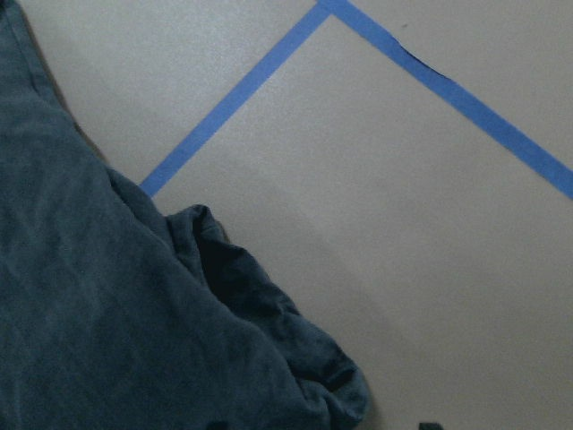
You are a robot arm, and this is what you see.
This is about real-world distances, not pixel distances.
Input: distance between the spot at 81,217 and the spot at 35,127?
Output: 0.055m
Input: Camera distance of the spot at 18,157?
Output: 0.194m
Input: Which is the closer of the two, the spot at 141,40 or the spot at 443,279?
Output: the spot at 443,279
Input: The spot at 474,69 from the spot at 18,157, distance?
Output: 0.216m
